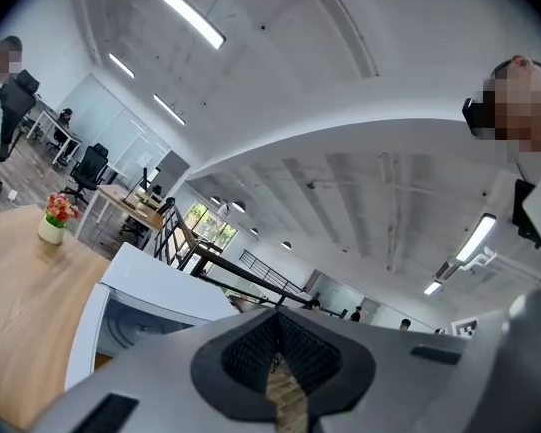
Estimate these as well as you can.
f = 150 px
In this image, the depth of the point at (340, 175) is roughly 288.7 centimetres.
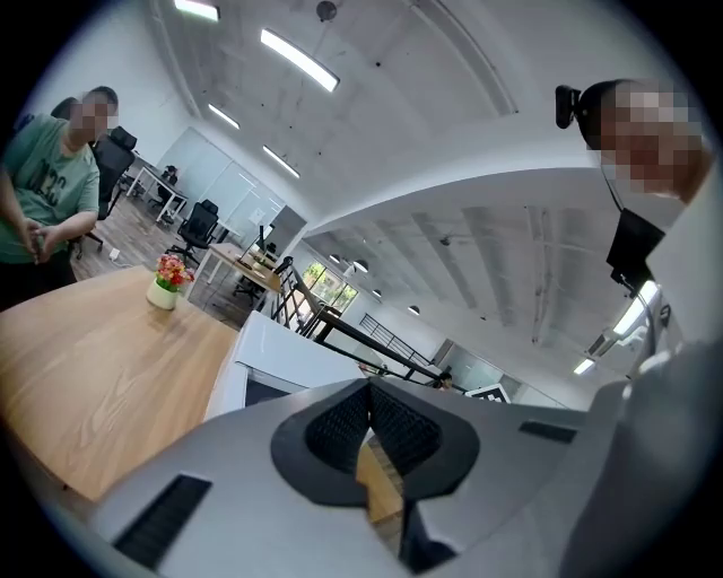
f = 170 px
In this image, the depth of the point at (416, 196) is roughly 119.8 centimetres.
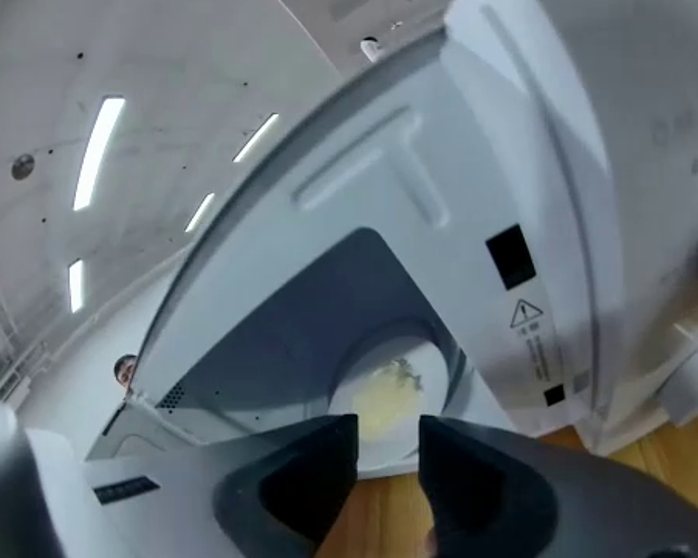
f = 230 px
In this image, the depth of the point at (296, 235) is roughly 7.8 centimetres.
